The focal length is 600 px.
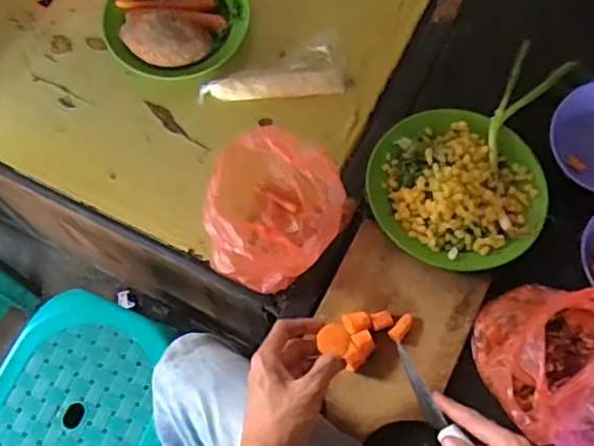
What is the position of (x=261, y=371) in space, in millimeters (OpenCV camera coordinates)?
(-32, 134, 541)

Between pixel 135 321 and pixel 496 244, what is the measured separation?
0.488 metres

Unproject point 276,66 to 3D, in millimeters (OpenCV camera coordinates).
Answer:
(-30, -228, 879)

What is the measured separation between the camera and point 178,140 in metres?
0.828

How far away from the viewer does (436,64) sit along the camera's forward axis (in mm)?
857

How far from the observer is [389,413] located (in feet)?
2.234

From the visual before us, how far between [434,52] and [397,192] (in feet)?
0.796

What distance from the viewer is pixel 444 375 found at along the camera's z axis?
27.06 inches

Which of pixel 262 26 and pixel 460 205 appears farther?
pixel 262 26

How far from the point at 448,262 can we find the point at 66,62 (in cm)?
61.0

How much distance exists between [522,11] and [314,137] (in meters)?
0.361

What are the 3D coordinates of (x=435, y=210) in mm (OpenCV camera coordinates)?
(164, -15, 728)

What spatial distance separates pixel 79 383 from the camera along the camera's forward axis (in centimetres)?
79.8

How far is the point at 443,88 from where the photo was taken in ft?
2.761

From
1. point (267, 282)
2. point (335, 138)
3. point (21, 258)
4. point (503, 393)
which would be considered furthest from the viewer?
point (21, 258)

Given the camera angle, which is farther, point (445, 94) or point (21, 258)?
point (21, 258)

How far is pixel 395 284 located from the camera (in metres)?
0.722

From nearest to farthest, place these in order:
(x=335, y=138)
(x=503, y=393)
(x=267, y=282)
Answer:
(x=503, y=393) → (x=267, y=282) → (x=335, y=138)

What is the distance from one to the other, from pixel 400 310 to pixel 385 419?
0.407 ft

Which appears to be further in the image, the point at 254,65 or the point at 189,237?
the point at 254,65

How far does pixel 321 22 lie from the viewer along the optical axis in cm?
93.2

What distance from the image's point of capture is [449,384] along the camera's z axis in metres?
0.689

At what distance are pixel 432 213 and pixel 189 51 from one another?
1.304 feet
